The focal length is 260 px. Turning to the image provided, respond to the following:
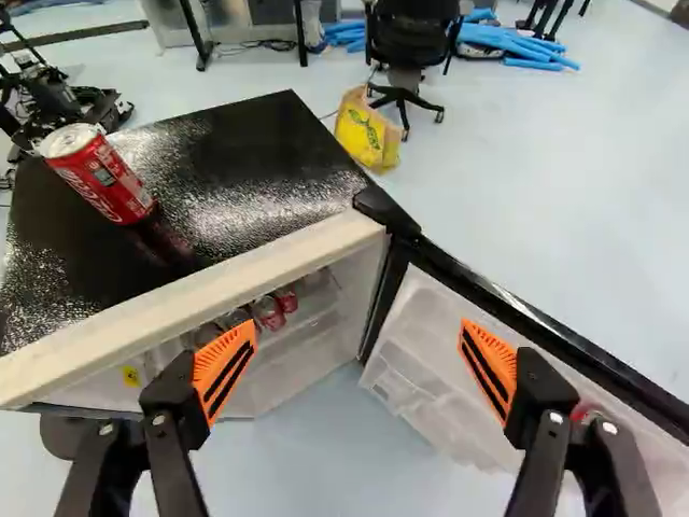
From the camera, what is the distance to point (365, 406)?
3.061ft

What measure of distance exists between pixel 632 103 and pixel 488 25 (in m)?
1.609

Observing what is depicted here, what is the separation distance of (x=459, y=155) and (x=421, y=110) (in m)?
0.576

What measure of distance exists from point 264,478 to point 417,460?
1.641 ft

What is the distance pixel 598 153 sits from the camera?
180.6 centimetres

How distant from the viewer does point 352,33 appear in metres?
2.380

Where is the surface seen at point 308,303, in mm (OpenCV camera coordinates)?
(-125, 88, 687)

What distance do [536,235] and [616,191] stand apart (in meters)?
0.789

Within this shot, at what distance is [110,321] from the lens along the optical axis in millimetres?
257

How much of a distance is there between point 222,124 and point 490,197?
152.3 cm

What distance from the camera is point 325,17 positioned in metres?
2.422

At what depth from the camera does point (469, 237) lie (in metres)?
1.374

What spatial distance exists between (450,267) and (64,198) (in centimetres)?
53.7

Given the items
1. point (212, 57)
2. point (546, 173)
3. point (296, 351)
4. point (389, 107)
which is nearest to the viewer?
point (296, 351)

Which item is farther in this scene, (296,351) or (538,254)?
(538,254)

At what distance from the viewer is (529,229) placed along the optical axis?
1.419 metres

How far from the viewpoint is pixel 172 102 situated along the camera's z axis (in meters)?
1.887

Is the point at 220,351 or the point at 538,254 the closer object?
the point at 220,351

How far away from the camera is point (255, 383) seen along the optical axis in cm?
81.1

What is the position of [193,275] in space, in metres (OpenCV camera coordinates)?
(-0.183, 0.005, 0.289)

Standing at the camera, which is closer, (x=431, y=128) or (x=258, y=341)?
(x=258, y=341)

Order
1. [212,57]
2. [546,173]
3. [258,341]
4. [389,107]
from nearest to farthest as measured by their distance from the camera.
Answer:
[258,341] < [546,173] < [389,107] < [212,57]

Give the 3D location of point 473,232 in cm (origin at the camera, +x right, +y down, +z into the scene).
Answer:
(64.2, -20.8, 139.5)
